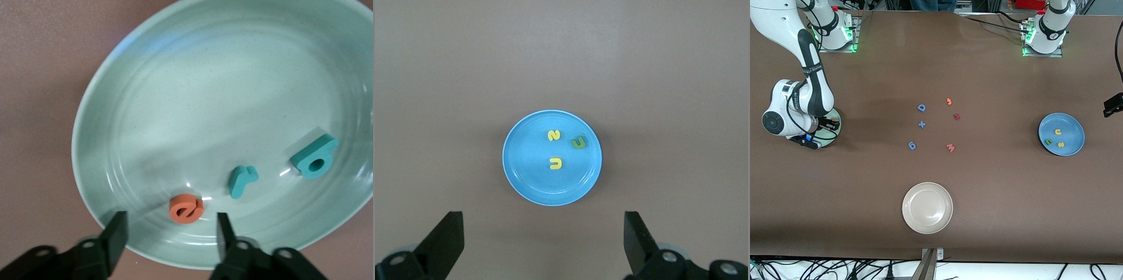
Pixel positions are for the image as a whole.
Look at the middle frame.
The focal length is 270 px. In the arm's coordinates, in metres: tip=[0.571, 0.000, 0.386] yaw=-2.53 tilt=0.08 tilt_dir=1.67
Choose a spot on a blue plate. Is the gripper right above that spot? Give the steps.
Blue plate: pixel (532, 174)
Spot straight below the gripper: (564, 114)
Error right in the image: about -0.068 m
Error up in the image: about -0.127 m
Image right, in the arm's axes = (cos(yaw), sin(yaw)) = (cos(-2.53), sin(-2.53)) = (-0.819, -0.574)
Image up, in the arm's axes = (-sin(yaw), cos(yaw)) = (0.574, -0.819)
Move = error right * image right + error up * image up = -0.068 * (-0.819, -0.574) + (-0.127) * (0.574, -0.819) = (-0.017, 0.143) m
New position = tip + move = (0.571, 0.000) + (-0.017, 0.143) = (0.554, 0.143) m
Distance to move = sqrt((-0.017)^2 + 0.143^2) = 0.144 m
Lined up (within 0.02 m)? 0.144 >= 0.02, so no
